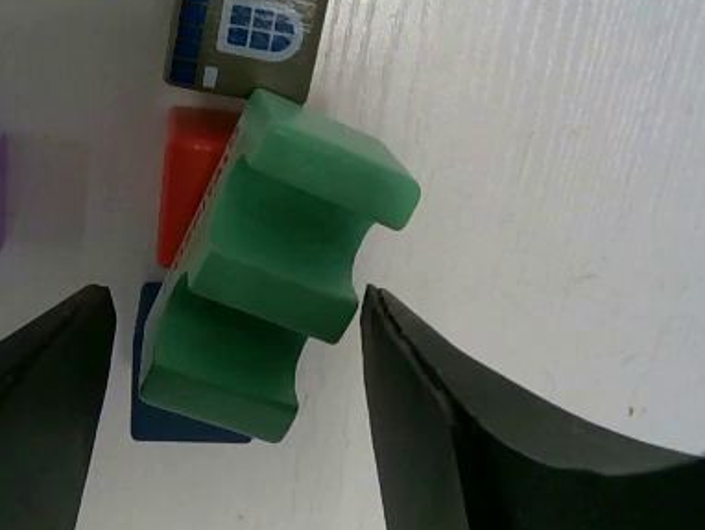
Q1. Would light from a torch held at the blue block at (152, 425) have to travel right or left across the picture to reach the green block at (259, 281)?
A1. right

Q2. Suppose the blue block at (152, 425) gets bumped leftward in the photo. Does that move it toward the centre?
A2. no

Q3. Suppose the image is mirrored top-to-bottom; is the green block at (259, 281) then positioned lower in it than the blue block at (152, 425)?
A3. yes

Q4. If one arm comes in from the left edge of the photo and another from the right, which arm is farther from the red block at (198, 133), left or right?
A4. right

